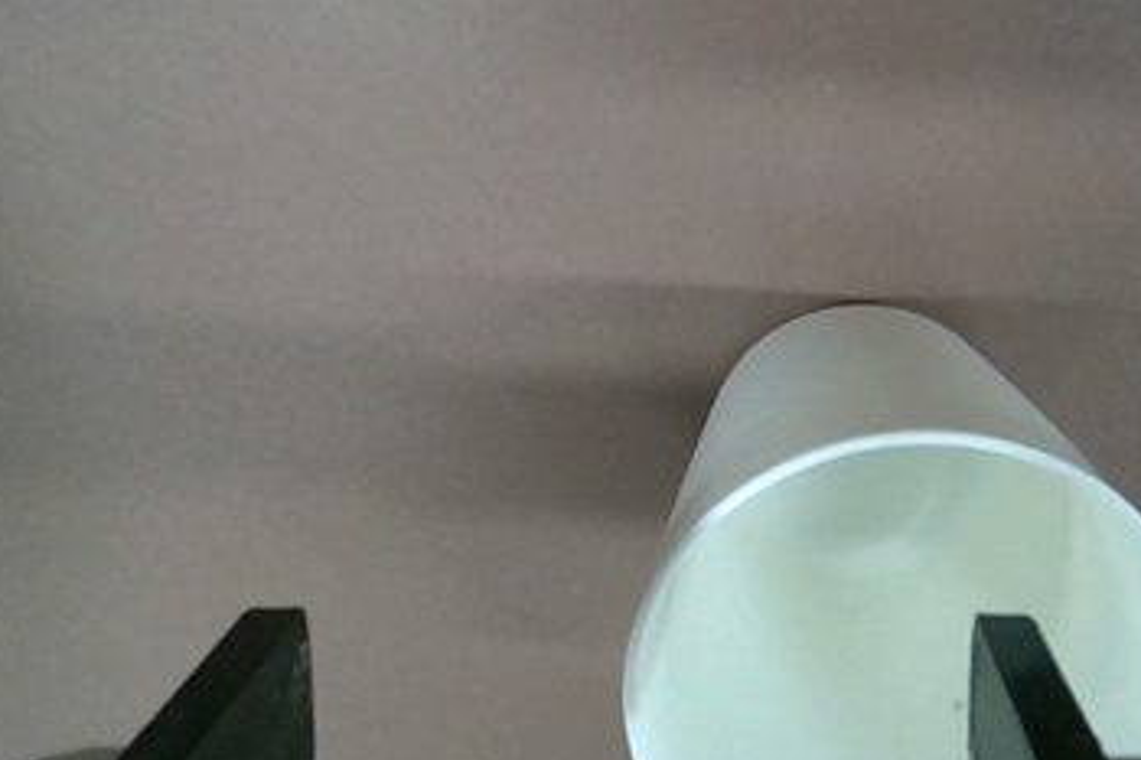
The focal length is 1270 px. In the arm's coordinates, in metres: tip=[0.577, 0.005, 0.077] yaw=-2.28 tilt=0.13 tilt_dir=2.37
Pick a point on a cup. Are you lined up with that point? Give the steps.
Cup: at (878, 494)
Going straight down, the gripper lands at: (639, 689)
Gap right in the picture: about 0.040 m
Gap up in the picture: about -0.010 m (measured parallel to the ground, though from here the point appears above the landing spot)
Picture right, in the arm's axes = (cos(yaw), sin(yaw)) = (cos(-2.28), sin(-2.28)) = (-0.651, -0.759)
Picture up, in the arm's axes = (-sin(yaw), cos(yaw)) = (0.759, -0.651)
Move = gap right * picture right + gap up * picture up = 0.040 * (-0.651, -0.759) + (-0.010) * (0.759, -0.651) = (-0.034, -0.024) m
Goal = tip + move = (0.577, 0.005) + (-0.034, -0.024) = (0.543, -0.019) m
Length of the move = sqrt((-0.034)^2 + (-0.024)^2) = 0.042 m
Lined up (within 0.02 m)? 0.042 >= 0.02, so no
